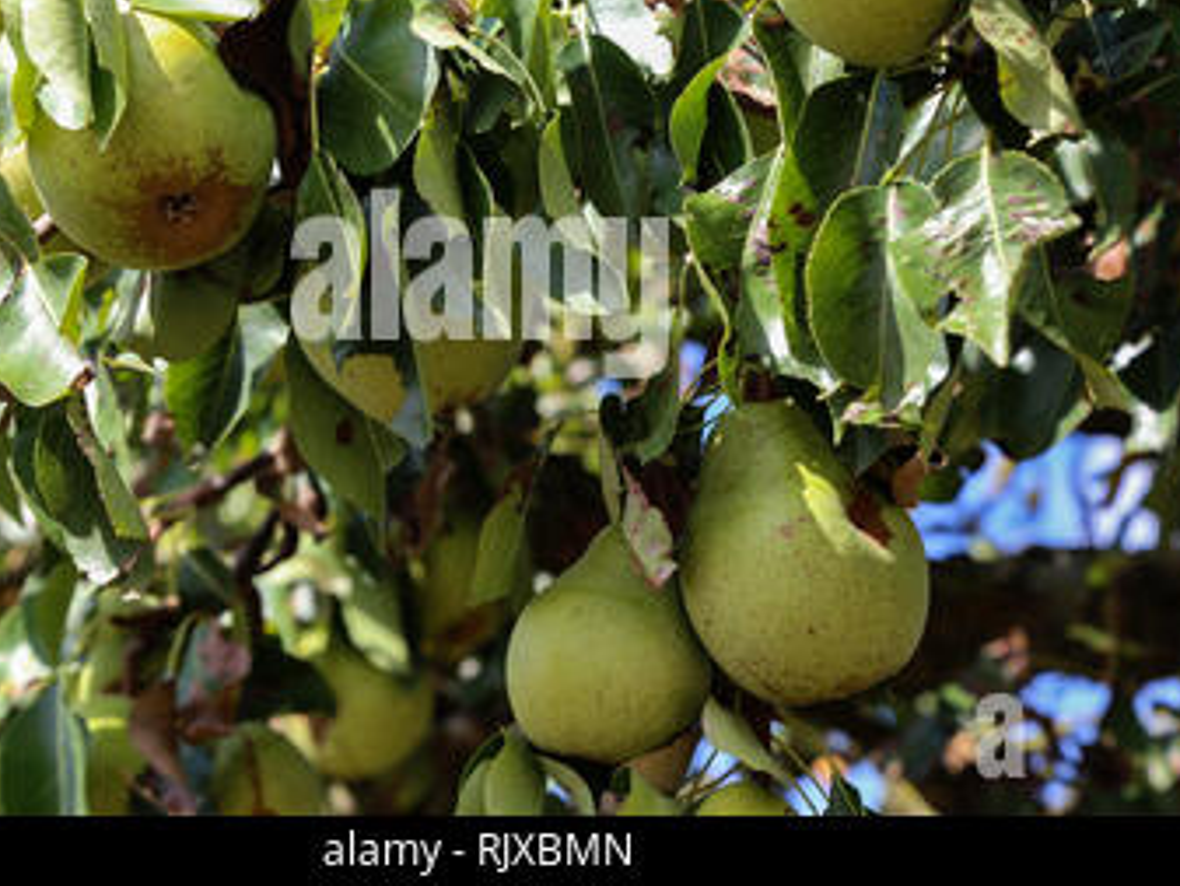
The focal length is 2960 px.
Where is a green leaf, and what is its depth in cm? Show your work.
Location: (873, 295)
Edge pixels: (859, 190), (891, 411)
Size in the image = √((891 − 859)² + (411 − 190)²) = 223 px
True size ≈ 6.1 cm
Depth = focal length × true size / size in the image = 2960 × 6.1 / 223 = 81.0 cm
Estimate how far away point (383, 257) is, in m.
0.84
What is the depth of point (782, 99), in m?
0.85
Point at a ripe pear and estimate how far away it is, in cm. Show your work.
Location: (796, 565)
Edge pixels: (730, 414), (856, 691)
Size in the image = √((856 − 730)² + (691 − 414)²) = 304 px
True size ≈ 8.7 cm
Depth = focal length × true size / size in the image = 2960 × 8.7 / 304 = 84.7 cm
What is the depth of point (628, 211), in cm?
88.0
